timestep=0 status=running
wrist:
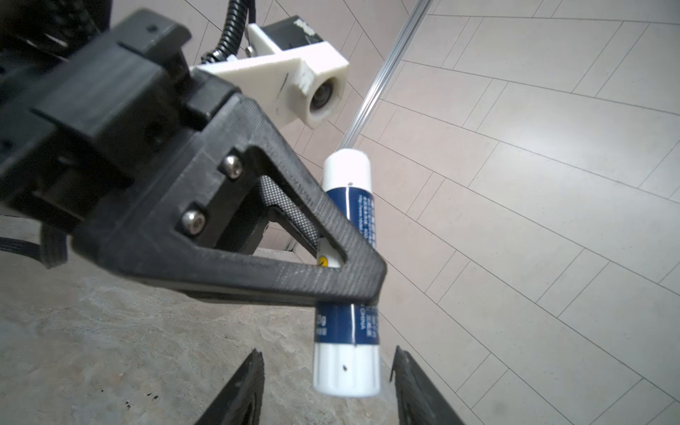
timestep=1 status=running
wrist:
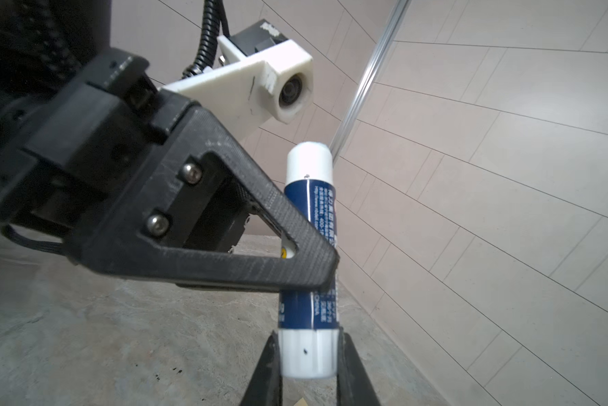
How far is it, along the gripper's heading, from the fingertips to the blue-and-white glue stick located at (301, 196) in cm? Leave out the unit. 3.3
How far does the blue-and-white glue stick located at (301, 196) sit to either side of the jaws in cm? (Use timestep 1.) 0.3 to the left
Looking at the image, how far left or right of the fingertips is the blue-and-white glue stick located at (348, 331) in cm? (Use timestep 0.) 0.8 to the right
